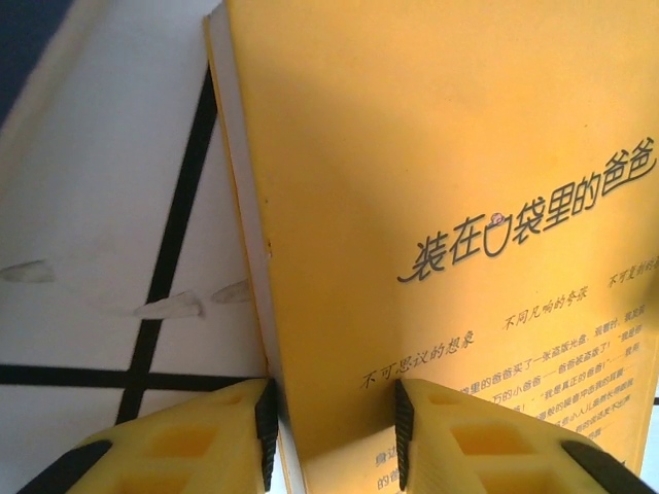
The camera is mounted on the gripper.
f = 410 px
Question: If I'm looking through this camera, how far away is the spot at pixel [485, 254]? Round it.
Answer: 9cm.

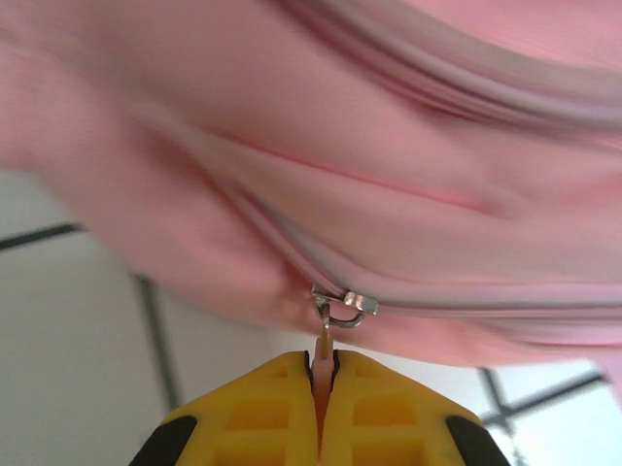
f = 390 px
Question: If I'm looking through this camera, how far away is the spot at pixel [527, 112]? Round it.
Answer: 14cm.

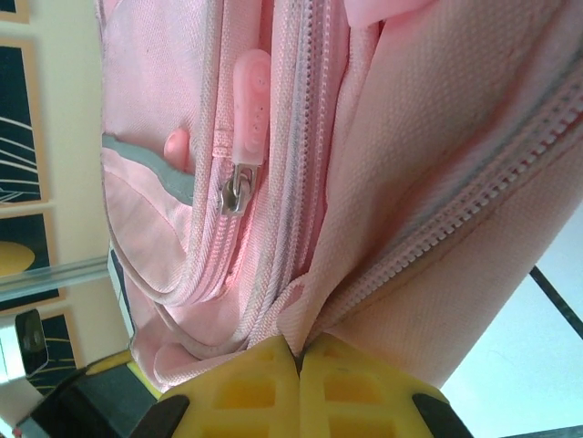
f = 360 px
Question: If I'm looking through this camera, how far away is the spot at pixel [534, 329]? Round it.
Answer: 14cm.

